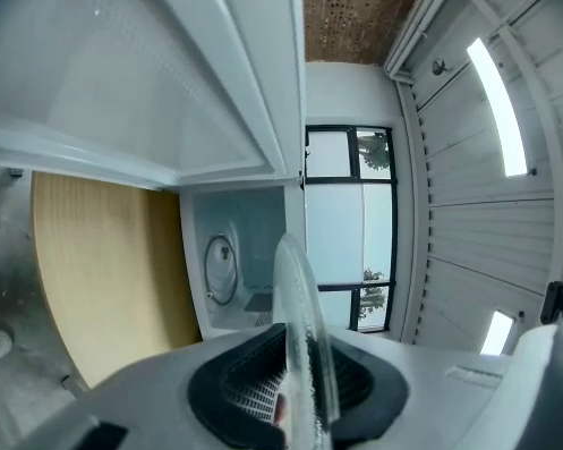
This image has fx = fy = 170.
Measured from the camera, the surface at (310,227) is 107 inches away.
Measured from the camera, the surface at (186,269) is 13 inches away.
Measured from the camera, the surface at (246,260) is 21 inches away.
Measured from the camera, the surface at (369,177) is 102 inches away.
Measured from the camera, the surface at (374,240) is 104 inches away.
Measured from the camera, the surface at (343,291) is 108 inches away.
